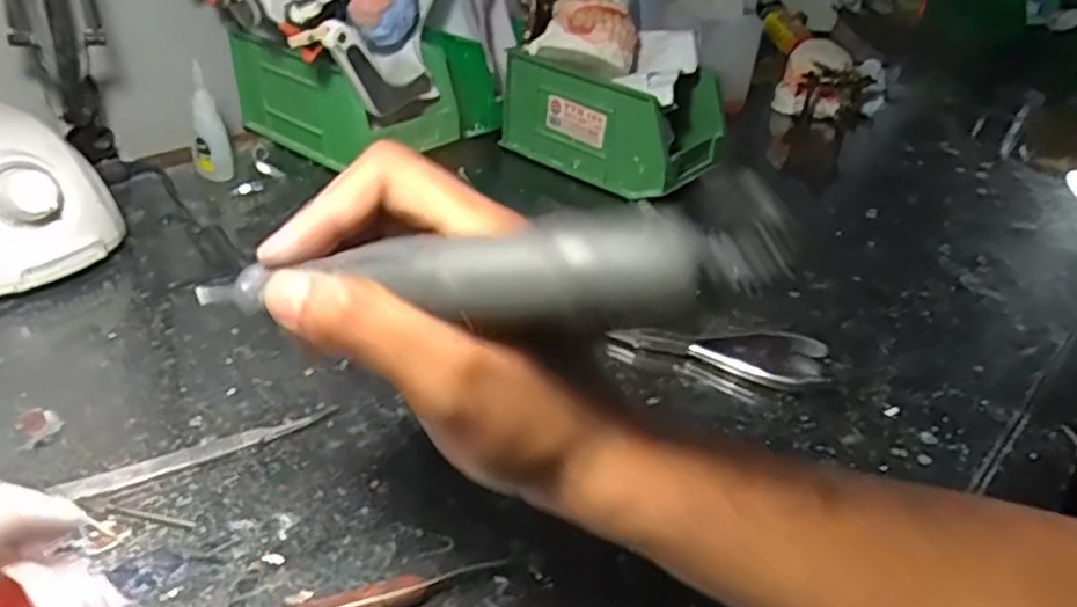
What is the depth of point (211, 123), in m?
0.558
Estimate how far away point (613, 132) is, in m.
0.608
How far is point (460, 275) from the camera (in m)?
0.201
